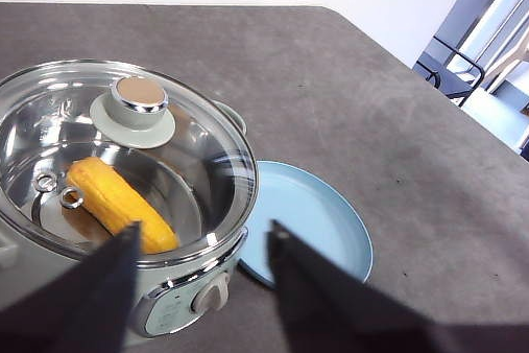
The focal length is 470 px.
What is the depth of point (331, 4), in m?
1.206
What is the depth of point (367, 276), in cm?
53.8
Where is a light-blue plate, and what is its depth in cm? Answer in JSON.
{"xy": [293, 196], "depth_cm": 61.5}
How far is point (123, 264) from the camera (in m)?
0.111
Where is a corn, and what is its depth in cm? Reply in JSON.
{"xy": [115, 203], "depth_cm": 41.5}
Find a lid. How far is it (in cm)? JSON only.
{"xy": [163, 135], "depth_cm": 37.6}
